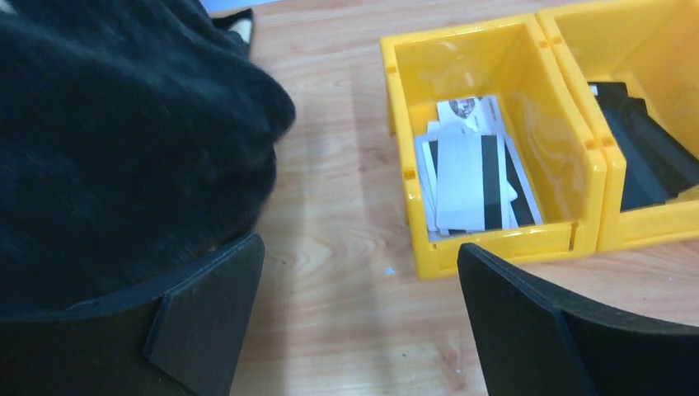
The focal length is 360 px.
In three-dimensional space, how far apart are the spot at (648, 94) and the spot at (511, 295) (meters)? Tell me briefly.
roughly 0.319 m
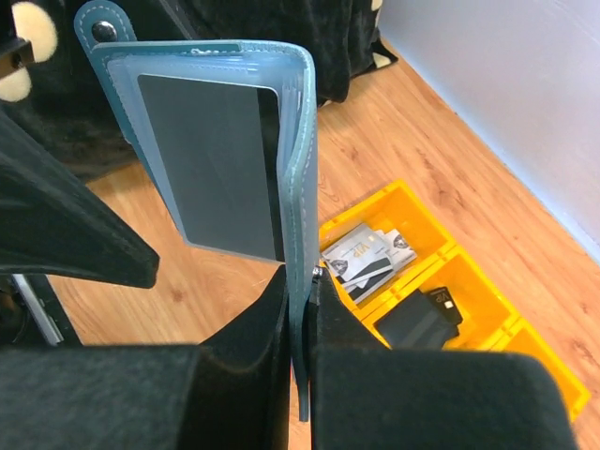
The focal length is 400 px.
In three-dimensional space, how far apart are the spot at (143, 224) and the spot at (581, 126) (meters)? Tell me briefly.
roughly 0.654 m
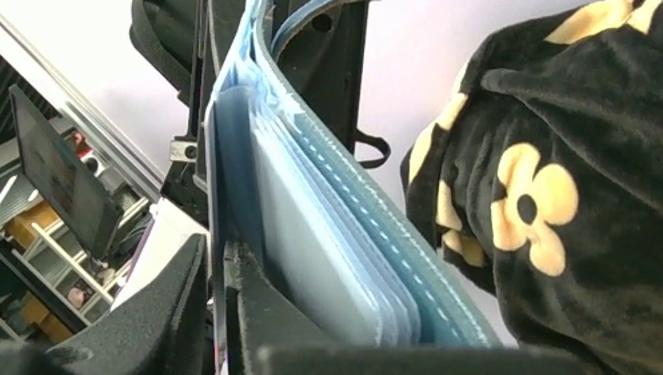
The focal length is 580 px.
In three-dimensional space, how far apart are the spot at (11, 203) and the spot at (459, 207) (meters)? Tell me briefly.
roughly 4.600 m
